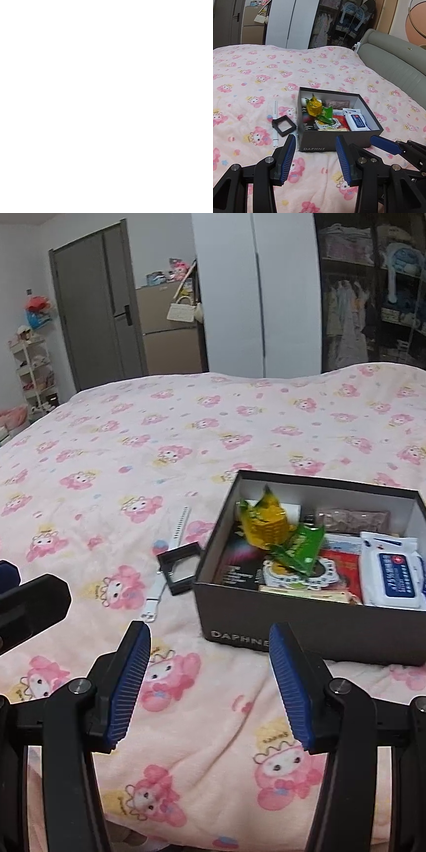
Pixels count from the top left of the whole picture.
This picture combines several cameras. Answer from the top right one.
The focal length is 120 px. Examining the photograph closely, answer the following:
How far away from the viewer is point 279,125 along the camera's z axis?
41.8cm

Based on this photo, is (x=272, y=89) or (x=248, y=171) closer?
(x=248, y=171)

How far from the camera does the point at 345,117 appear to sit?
0.490 metres

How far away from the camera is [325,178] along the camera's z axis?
0.305 m

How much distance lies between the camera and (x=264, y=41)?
1719mm

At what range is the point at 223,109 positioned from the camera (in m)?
0.374

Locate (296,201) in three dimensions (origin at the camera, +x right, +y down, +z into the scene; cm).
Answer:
(-5.6, 25.0, 23.4)

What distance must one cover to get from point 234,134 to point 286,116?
0.211 m

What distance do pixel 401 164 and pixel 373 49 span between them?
51.67 inches

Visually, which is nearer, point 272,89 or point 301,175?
point 301,175

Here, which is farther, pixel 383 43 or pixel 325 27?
pixel 325 27

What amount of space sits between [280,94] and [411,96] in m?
0.912

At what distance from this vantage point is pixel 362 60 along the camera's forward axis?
4.333 feet

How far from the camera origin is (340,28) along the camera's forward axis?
1813 millimetres

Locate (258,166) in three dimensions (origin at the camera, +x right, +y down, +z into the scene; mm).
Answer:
(-40, 40, 65)

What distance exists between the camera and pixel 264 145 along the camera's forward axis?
1.113ft

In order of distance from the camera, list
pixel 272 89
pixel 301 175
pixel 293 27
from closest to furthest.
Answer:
1. pixel 301 175
2. pixel 272 89
3. pixel 293 27

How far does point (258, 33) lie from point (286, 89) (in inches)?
70.23

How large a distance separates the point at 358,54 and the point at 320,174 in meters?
1.499

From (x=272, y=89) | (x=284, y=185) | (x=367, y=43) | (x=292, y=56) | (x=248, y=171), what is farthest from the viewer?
(x=367, y=43)

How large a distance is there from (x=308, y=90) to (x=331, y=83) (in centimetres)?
30.9

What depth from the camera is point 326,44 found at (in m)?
1.995

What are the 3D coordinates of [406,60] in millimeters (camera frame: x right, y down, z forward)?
(811, -423, 827)
